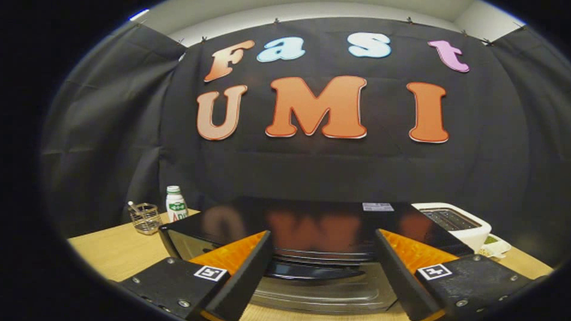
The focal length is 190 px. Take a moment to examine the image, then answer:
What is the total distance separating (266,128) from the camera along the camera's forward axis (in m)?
0.75

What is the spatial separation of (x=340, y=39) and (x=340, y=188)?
70.9 centimetres

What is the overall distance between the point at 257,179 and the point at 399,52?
33.16 inches

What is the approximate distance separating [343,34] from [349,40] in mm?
50

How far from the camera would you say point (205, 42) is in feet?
2.94

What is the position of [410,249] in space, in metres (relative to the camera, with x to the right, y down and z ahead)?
(0.080, 0.070, 0.096)

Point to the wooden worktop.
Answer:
(116, 251)

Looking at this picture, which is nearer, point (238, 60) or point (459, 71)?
point (459, 71)

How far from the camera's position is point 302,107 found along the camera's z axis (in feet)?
2.28

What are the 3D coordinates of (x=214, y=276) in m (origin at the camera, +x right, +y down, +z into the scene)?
(-0.040, 0.066, 0.075)

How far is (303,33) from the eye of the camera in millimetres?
694

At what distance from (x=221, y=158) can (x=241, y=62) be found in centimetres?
52.8

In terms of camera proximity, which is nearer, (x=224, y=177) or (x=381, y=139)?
(x=381, y=139)

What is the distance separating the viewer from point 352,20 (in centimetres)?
61.9

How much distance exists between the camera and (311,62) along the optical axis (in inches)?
26.95

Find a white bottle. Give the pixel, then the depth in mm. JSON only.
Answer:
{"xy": [176, 204], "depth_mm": 490}

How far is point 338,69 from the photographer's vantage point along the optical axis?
650 mm

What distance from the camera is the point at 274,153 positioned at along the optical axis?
2.448ft
